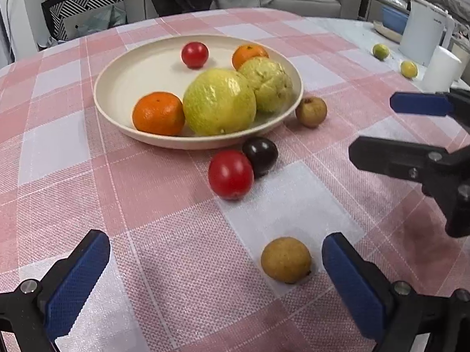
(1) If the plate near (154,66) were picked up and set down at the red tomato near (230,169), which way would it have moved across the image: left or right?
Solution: right
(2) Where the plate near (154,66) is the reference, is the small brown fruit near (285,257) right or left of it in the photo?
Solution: right
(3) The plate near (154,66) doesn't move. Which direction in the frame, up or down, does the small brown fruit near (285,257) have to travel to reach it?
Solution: up
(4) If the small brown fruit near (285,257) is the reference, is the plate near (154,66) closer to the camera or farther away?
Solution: farther
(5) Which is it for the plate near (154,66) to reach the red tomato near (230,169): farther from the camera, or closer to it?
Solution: closer
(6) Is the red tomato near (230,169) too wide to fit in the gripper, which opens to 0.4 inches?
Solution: yes
